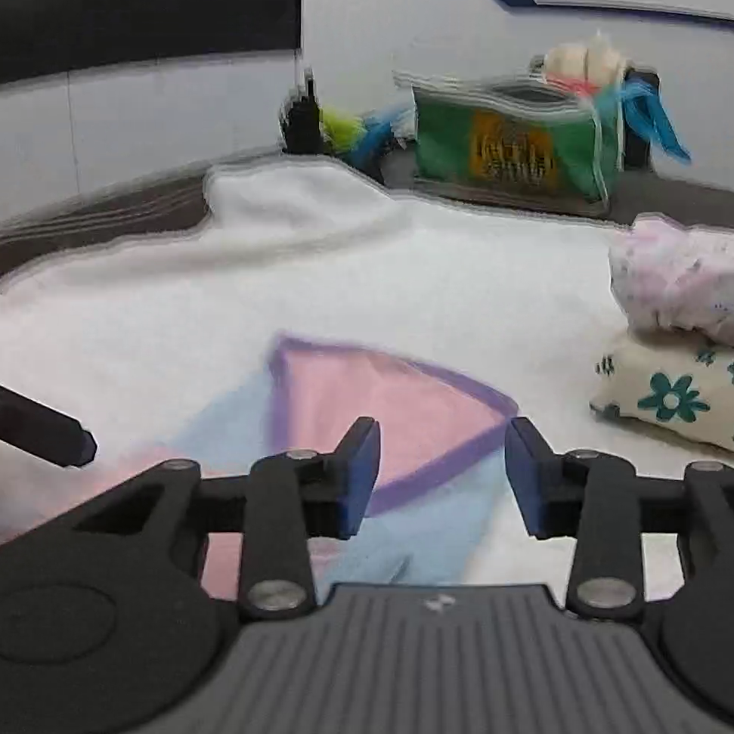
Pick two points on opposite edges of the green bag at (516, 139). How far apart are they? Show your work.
True size ~ 29.3 cm
Opposite edges: (416, 128), (621, 152)
Size in the image = sqrt((621 - 416)**2 + (152 - 128)**2) = 206 px
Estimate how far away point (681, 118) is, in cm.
229.1
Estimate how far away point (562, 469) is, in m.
0.099
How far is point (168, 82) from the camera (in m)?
1.988
